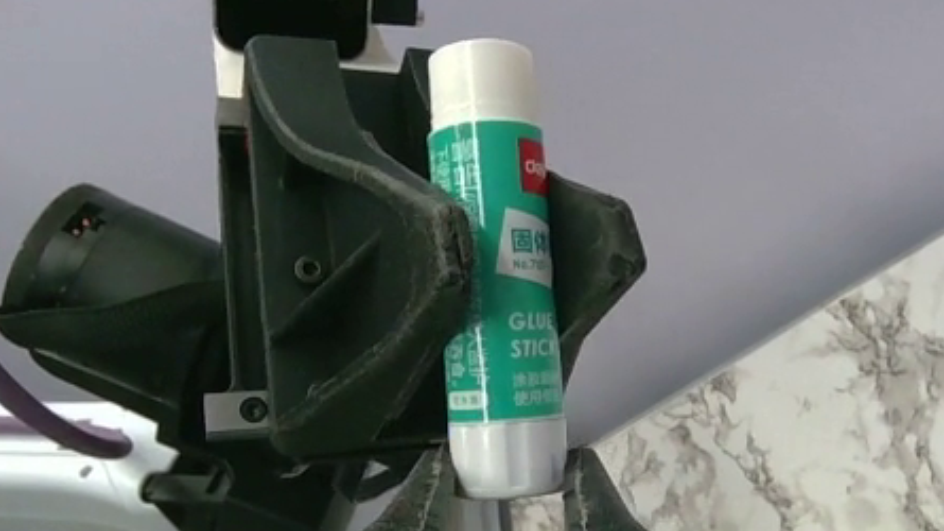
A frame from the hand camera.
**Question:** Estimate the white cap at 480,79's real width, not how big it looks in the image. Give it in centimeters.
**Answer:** 1.7 centimeters

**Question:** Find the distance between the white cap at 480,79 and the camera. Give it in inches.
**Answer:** 5.2 inches

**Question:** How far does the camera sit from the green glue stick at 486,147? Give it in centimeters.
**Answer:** 13.2 centimeters

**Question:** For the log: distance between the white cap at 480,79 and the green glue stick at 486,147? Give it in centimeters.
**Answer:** 1.2 centimeters

